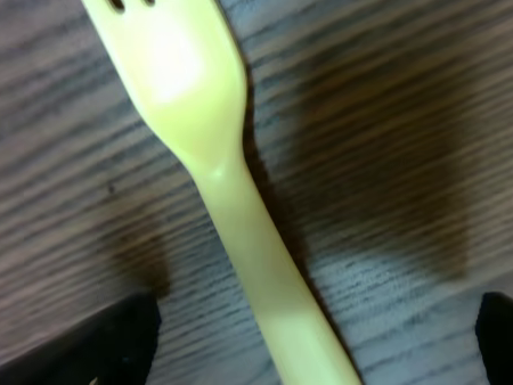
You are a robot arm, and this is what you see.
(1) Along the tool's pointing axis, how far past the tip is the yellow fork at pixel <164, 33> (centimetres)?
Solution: 0.7 centimetres
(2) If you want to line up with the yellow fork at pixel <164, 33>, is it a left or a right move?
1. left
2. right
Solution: 1. left
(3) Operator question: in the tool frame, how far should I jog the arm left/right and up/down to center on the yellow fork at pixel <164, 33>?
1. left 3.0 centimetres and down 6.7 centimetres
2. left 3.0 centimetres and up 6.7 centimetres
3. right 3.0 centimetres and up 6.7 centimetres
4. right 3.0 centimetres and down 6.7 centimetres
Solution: 2. left 3.0 centimetres and up 6.7 centimetres
